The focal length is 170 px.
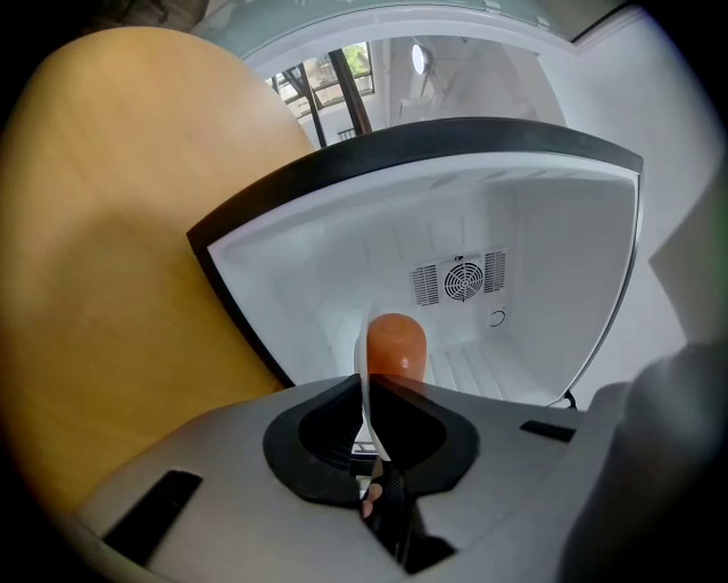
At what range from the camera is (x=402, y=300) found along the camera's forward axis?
366mm

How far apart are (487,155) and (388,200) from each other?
21.6cm

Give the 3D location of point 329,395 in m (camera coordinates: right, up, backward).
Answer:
(-0.020, -0.054, -0.080)

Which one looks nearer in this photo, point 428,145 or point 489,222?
point 428,145

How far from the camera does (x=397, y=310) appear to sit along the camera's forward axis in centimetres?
38.0

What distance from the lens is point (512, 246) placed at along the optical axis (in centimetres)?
27.8

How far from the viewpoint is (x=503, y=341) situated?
35.4cm

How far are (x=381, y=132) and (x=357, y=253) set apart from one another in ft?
0.832

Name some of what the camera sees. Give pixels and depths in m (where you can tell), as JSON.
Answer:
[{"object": "fan grille", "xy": [464, 277], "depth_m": 0.324}, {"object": "sausage", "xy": [395, 345]}]

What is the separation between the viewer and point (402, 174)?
8.2cm

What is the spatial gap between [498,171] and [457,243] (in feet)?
0.777

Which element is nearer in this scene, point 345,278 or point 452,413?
point 452,413

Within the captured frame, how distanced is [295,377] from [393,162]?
0.707 ft

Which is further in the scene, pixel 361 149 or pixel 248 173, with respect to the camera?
pixel 248 173

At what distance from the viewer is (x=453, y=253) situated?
11.96 inches

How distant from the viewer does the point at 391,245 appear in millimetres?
310

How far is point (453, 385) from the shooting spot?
319mm

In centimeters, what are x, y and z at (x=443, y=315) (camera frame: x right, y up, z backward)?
(17.4, -5.7, -37.5)
